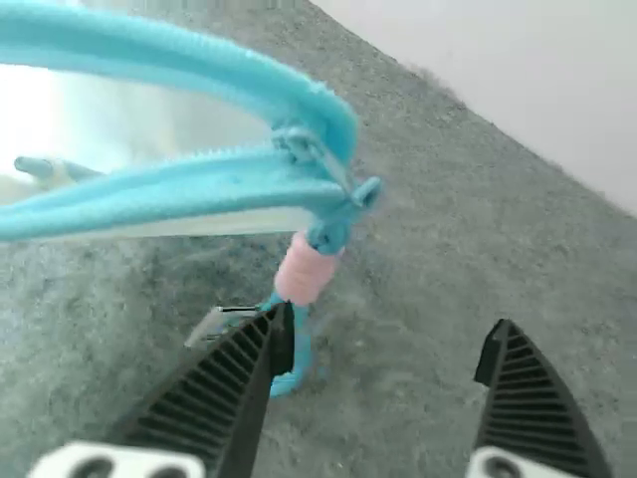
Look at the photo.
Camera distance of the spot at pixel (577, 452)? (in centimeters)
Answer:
Estimated at 7.8 centimeters.
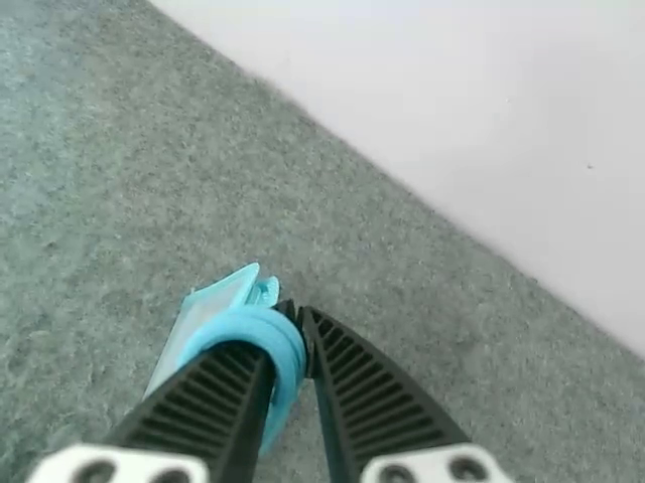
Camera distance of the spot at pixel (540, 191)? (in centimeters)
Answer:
Estimated at 36.1 centimeters.
